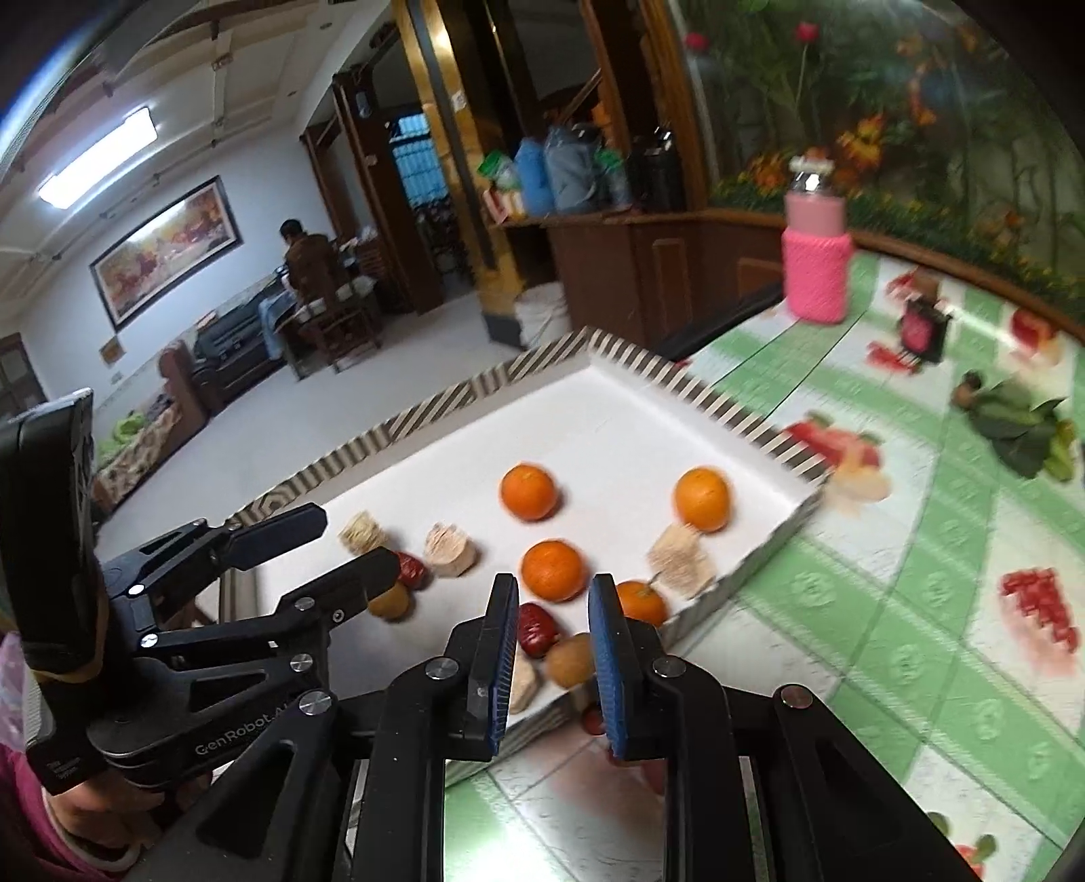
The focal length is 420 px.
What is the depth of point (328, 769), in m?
0.05
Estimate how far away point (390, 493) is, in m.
0.28
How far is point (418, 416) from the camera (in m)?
0.29
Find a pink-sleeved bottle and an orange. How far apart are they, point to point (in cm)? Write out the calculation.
Pink-sleeved bottle: pixel (819, 249), depth ~ 31.1 cm
Orange: pixel (551, 568), depth ~ 19.0 cm
Gap across the image ~ 39.4 cm
Depth gap = 31.1 - 19.0 = 12.1 cm
Distance = sqrt(gap across the image**2 + depth gap**2) = sqrt(39.4**2 + 12.1**2) = 41.2 cm
